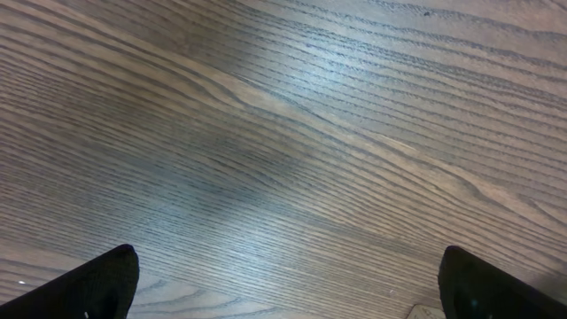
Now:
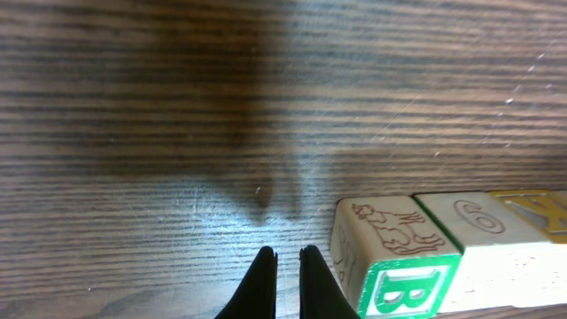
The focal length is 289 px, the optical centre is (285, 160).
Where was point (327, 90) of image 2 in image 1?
[430, 265]
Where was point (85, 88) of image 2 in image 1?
[365, 244]
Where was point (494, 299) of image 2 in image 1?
out of view
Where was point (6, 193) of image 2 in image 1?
[314, 266]
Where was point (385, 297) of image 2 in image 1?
out of view
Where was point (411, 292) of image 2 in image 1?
out of view
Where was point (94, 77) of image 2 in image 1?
[369, 242]
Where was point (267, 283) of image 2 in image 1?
on the gripper
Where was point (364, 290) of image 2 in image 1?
out of view
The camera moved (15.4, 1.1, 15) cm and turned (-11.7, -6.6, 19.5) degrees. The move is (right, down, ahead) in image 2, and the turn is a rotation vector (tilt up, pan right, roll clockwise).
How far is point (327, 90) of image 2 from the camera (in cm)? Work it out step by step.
Match in image 1: (430, 265)
Lens distortion: small
With the camera's turn undone = (430, 265) rotated by (11.7, 6.6, -19.5) degrees = (486, 147)
Disparity in x = 486 − 327 = 159 px
Pixels from centre = 486 − 285 = 201 px
Depth = (focal length × move right − pixels from centre × move ahead) ÷ disparity = (289 × 15.4 − 201 × 15) ÷ 159 = (4450.6 − 3015) ÷ 159 = 1435.6 ÷ 159 = 9.0 cm
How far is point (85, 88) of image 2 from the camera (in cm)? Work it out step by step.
Match in image 1: (365, 244)
Lens distortion: small
With the camera's turn undone = (365, 244) rotated by (11.7, 6.6, -19.5) degrees = (413, 149)
Disparity in x = 413 − 85 = 328 px
Pixels from centre = 413 − 285 = 128 px
Depth = (focal length × move right − pixels from centre × move ahead) ÷ disparity = (289 × 15.4 − 128 × 15) ÷ 328 = (4450.6 − 1920) ÷ 328 = 2530.6 ÷ 328 = 7.7 cm
